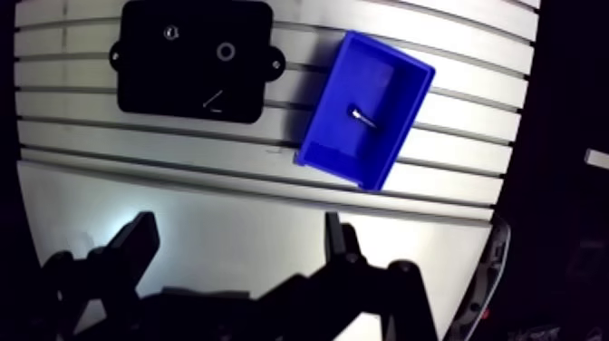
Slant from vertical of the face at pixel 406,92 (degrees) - 7 degrees
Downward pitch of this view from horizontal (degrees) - 72 degrees
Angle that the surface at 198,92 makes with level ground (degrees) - 1 degree
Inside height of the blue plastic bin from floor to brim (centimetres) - 7.3 centimeters
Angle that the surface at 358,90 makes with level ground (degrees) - 2 degrees
